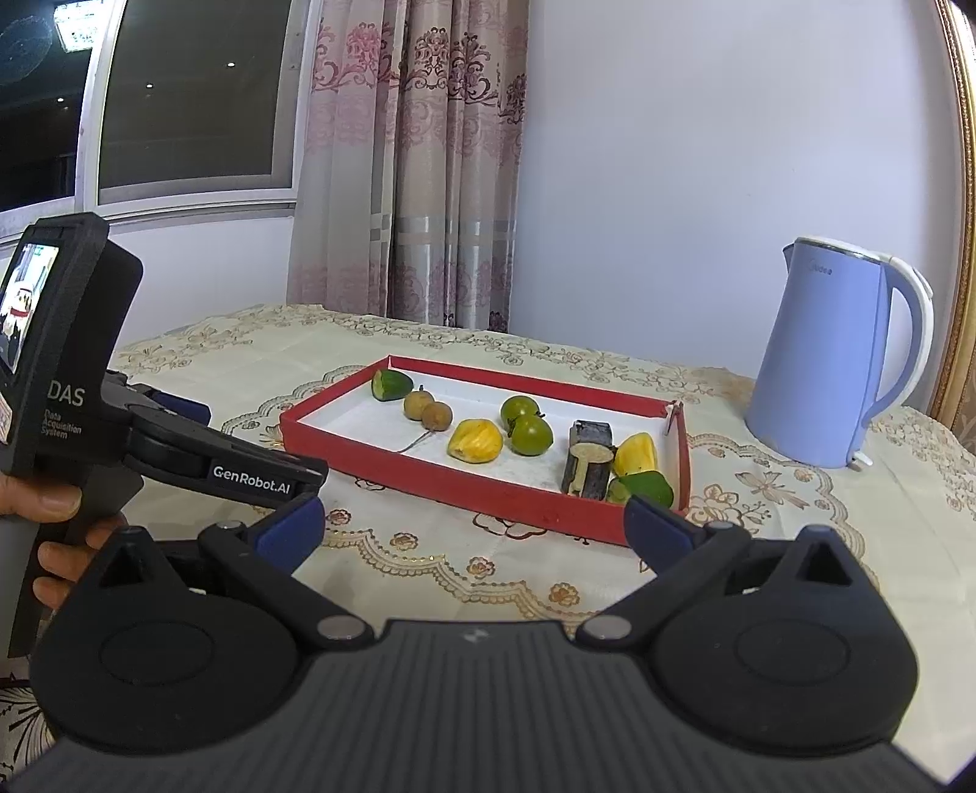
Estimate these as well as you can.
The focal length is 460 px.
Horizontally in the camera view, the space between the yellow fruit at pixel x=476, y=441 and the pale blue kettle lies on which side of the yellow fruit at pixel x=476, y=441, right or left?
=> Right.
Which direction, right or left, would a camera pan that heads away from the pale blue kettle?
=> Left.
